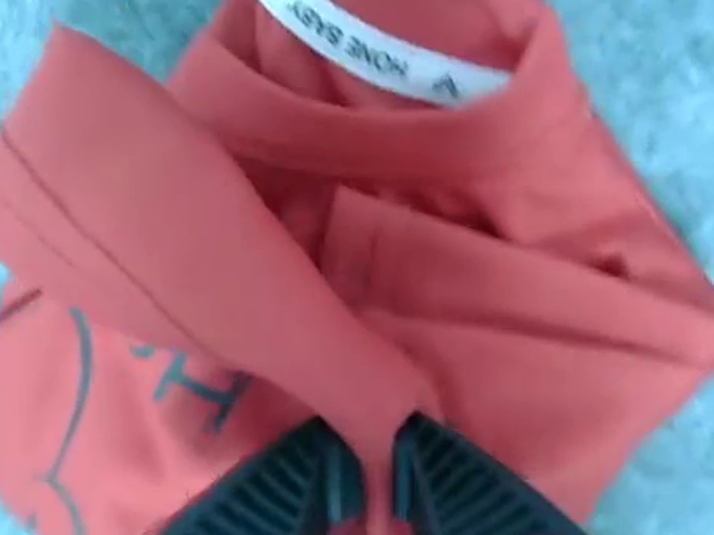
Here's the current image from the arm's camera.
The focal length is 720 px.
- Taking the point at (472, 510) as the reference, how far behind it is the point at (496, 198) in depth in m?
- 0.035 m
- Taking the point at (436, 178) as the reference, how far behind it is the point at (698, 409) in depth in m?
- 0.032 m
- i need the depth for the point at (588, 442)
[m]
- 0.141 m
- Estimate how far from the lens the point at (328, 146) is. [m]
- 0.131 m
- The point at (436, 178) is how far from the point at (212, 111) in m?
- 0.042 m
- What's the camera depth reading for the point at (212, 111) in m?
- 0.131 m
